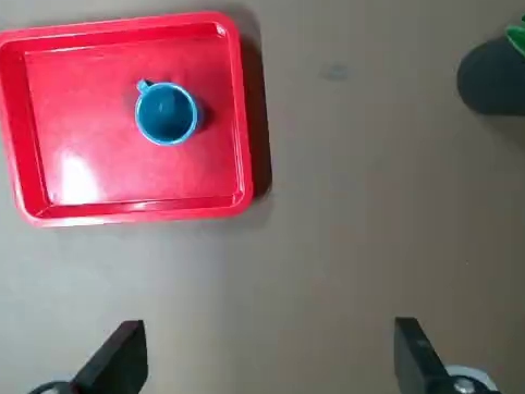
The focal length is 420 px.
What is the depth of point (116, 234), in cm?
61.1
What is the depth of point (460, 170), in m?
0.574
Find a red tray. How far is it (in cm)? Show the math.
Pixel: (89, 157)
Opposite edges: (3, 133), (266, 109)
Size in the image = √((266 - 3)² + (133 - 109)²) = 264 px
True size ≈ 35.6 cm
Depth = focal length · true size / size in the image = 420 · 35.6 / 264 = 56.6 cm
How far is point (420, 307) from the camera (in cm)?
60.7
